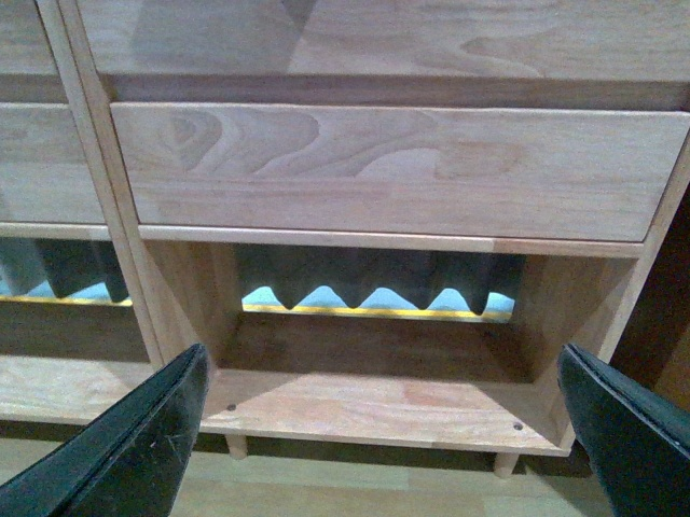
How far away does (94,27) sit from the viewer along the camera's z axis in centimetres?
38.0

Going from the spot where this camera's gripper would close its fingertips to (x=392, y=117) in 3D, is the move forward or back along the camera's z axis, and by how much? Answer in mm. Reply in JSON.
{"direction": "forward", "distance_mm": 290}

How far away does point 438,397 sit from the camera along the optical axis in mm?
719

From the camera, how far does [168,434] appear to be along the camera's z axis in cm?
8.2

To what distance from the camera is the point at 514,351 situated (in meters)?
0.82

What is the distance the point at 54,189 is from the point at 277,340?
48.0 cm

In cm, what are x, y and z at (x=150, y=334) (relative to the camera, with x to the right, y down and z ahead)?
(-25.9, 9.6, 57.0)

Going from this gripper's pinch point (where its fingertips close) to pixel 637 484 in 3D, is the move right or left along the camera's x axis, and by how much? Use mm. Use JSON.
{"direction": "right", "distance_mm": 45}

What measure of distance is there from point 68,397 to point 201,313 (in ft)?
1.04

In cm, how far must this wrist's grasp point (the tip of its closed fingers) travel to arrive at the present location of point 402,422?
62.8

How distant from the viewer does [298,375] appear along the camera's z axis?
2.518 feet

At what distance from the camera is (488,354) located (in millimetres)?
807

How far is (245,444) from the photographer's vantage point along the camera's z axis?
0.77m

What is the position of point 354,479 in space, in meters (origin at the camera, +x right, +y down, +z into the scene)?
(0.017, 0.375, 0.738)

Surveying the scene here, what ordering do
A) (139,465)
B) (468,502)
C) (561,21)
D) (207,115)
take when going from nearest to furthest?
(139,465) → (561,21) → (207,115) → (468,502)

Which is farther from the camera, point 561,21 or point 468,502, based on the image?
point 468,502

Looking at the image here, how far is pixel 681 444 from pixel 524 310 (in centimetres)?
75.3

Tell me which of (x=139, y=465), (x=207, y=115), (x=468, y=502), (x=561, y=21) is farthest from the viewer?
(x=468, y=502)

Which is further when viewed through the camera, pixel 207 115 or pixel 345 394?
pixel 345 394

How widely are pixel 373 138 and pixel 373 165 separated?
0.03 metres

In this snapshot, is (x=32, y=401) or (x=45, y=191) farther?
(x=32, y=401)

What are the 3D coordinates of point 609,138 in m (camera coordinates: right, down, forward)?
(0.241, -0.113, 0.386)

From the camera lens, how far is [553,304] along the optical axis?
0.65 meters

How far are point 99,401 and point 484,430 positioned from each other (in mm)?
648

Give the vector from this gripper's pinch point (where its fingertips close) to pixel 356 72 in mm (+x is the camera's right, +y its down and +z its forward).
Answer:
(2, -189, 273)

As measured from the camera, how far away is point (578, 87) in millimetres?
371

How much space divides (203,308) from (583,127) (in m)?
0.56
